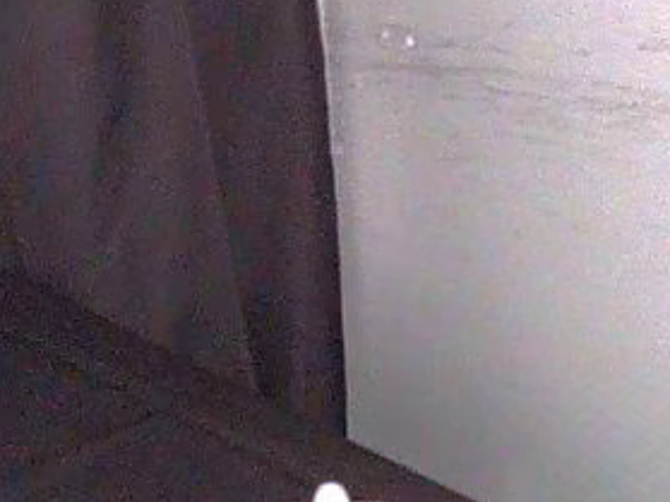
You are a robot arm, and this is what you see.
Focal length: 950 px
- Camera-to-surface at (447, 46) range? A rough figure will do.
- 809 mm
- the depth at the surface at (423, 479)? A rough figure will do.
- 537 mm
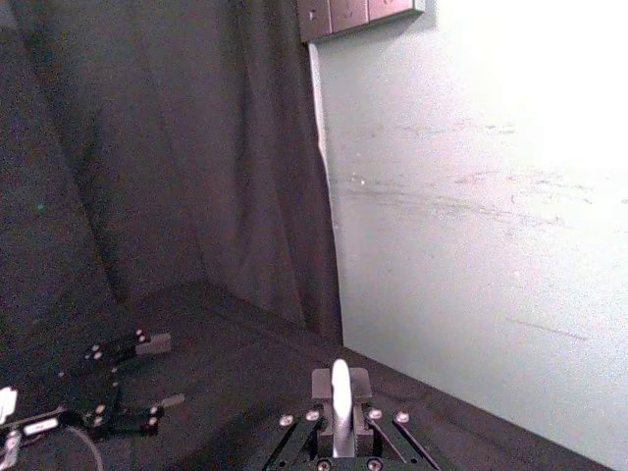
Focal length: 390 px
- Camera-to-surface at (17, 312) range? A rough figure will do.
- 681 mm
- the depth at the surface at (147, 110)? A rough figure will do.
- 735 mm
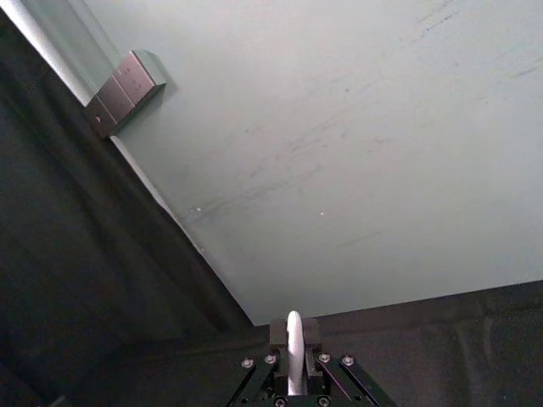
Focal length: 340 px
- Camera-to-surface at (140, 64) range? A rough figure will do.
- 731 mm
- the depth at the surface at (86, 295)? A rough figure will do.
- 861 mm
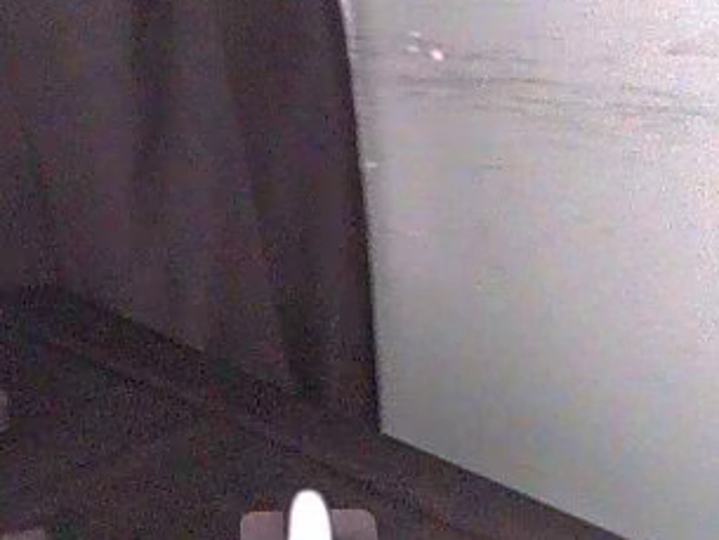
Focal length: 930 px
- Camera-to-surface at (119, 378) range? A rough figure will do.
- 680 mm
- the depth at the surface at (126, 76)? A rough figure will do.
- 840 mm
